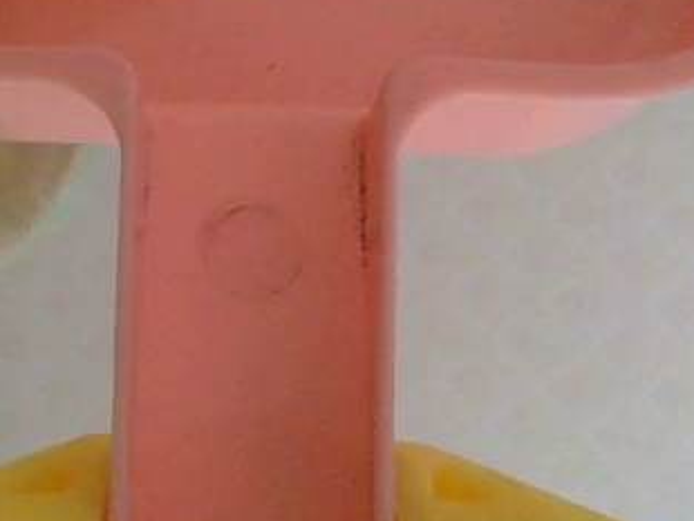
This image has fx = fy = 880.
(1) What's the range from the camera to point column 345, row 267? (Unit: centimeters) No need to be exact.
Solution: roughly 9 centimeters
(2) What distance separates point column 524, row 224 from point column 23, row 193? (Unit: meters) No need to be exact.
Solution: roughly 0.58 meters
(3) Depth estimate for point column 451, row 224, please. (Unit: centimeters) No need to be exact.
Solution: roughly 69 centimeters
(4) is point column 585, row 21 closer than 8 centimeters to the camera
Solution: no
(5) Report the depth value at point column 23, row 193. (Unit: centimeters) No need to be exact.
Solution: roughly 14 centimeters
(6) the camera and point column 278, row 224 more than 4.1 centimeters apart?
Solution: yes
